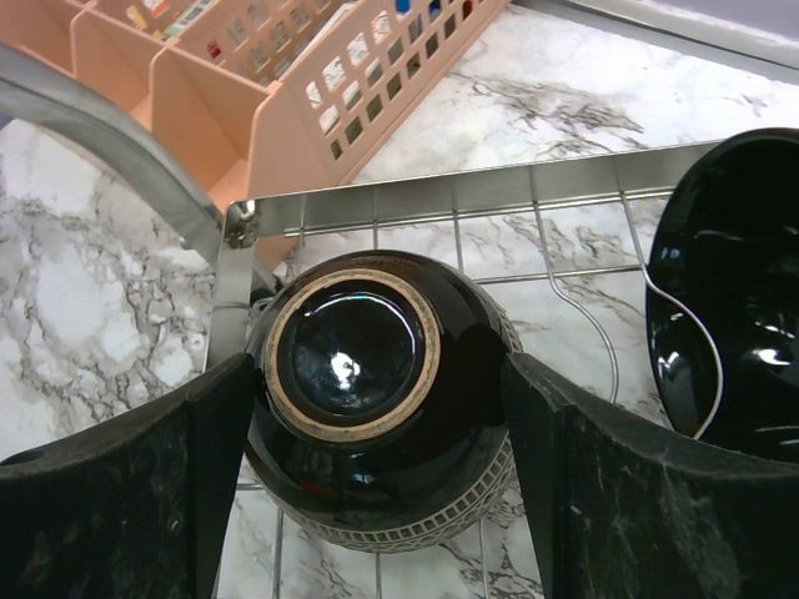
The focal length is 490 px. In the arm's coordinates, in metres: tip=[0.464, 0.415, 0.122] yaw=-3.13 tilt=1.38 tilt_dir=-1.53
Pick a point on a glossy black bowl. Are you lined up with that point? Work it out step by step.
Glossy black bowl: pixel (378, 443)
Spot straight below the gripper: (379, 362)
Gap right in the picture ≈ 0.002 m
Gap up in the picture ≈ -0.025 m
Picture right, in the arm's axes = (cos(yaw), sin(yaw)) = (cos(-3.13), sin(-3.13)) = (-1.000, -0.012)
Picture up, in the arm's axes = (-sin(yaw), cos(yaw)) = (0.012, -1.000)
Move = gap right × picture right + gap up × picture up = 0.002 × (-1.000, -0.012) + (-0.025) × (0.012, -1.000) = (-0.002, 0.025) m
Target = tip + move = (0.464, 0.415) + (-0.002, 0.025) = (0.462, 0.440) m
Distance to move = √((-0.002)² + 0.025²) = 0.025 m
Lined up (within 0.02 m)? 0.025 ≥ 0.02, so no
